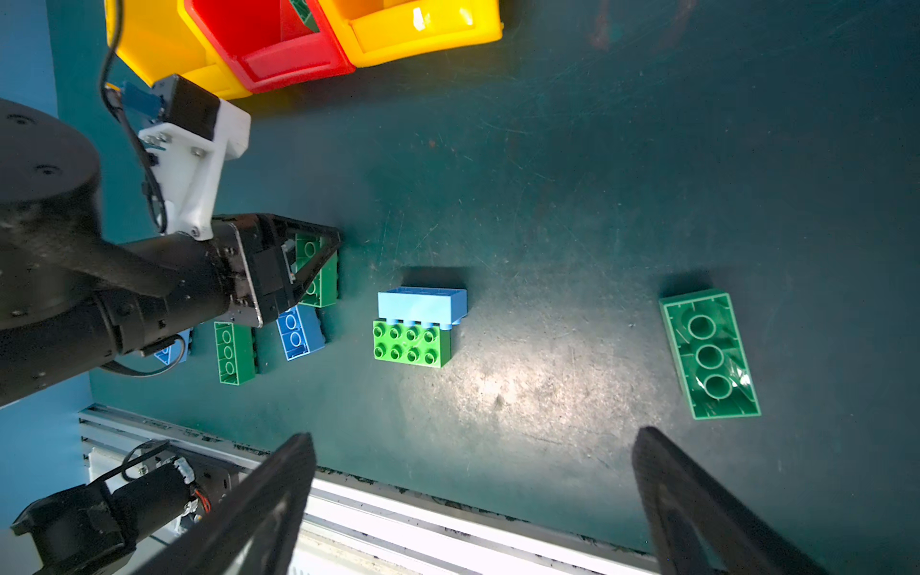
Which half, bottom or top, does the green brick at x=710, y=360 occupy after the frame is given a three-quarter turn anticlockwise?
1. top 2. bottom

2. bottom

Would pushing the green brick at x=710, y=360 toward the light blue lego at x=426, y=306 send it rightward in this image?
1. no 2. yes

1. no

